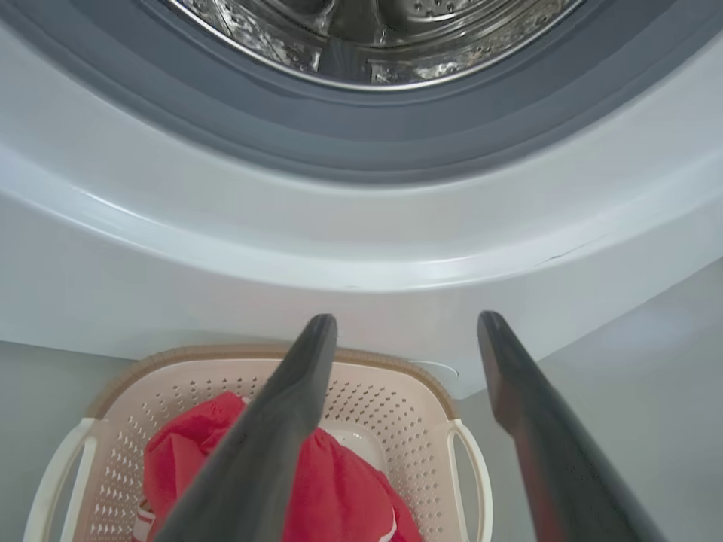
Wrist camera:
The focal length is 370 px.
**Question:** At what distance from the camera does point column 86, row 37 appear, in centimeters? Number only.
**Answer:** 19.7

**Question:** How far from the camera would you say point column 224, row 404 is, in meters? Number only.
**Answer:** 0.291

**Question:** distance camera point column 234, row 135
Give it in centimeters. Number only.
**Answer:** 23.2

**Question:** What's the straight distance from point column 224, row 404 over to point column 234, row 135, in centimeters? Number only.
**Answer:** 19.6

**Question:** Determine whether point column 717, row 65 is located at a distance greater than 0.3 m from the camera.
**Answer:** no

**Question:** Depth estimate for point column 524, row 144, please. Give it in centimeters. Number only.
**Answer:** 19.3

